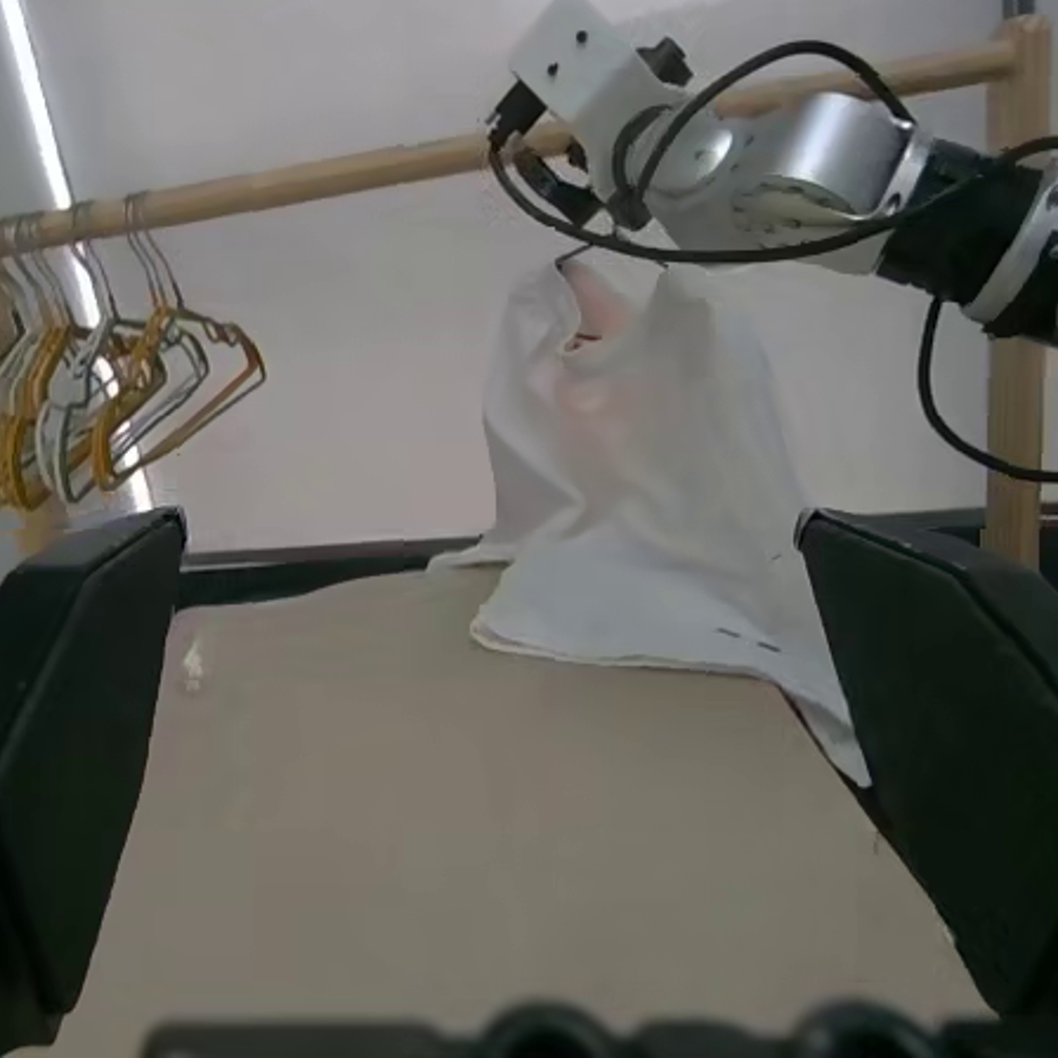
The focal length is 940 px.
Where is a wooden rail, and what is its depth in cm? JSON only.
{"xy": [357, 161], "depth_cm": 68.6}
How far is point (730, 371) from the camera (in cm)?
57.7
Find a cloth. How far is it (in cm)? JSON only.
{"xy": [643, 480], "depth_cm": 66.9}
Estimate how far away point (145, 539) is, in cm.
9.2
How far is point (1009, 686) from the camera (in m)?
0.071
